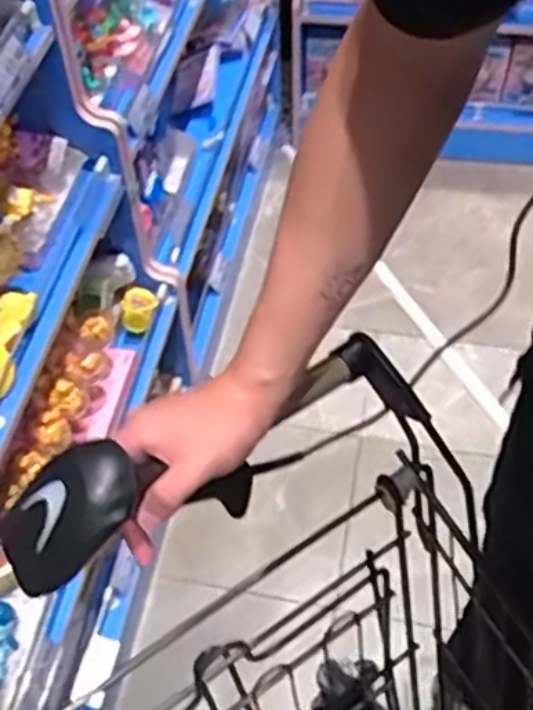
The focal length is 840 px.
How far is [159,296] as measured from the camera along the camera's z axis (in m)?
1.322

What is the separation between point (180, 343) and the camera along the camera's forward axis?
1537mm

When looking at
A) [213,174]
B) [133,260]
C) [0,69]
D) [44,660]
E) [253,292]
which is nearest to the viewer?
[0,69]

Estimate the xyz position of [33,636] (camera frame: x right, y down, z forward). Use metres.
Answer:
(-0.281, 0.340, 1.007)

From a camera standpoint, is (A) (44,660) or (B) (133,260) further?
(B) (133,260)

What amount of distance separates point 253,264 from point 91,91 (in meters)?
0.795

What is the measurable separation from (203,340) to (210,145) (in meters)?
0.375

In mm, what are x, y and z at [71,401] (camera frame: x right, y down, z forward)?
(-257, 61, 1098)

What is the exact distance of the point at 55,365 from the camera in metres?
1.123

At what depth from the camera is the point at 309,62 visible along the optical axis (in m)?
1.983

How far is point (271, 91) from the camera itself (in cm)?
202.6

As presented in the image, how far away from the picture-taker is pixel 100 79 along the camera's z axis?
121.3cm

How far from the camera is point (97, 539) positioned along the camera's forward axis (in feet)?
1.640

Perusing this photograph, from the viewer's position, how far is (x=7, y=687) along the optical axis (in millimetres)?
965

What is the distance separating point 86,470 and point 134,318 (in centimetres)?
77.7

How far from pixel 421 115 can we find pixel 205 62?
3.967 ft

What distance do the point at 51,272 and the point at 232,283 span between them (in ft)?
2.536

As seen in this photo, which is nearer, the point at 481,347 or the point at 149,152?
the point at 149,152

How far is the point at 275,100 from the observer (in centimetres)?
204.2

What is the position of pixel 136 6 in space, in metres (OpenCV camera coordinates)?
(-0.209, -0.558, 1.341)

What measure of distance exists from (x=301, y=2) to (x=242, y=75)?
0.807ft

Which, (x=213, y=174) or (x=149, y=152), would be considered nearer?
(x=149, y=152)

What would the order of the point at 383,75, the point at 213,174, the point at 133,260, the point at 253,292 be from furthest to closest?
the point at 253,292 → the point at 213,174 → the point at 133,260 → the point at 383,75
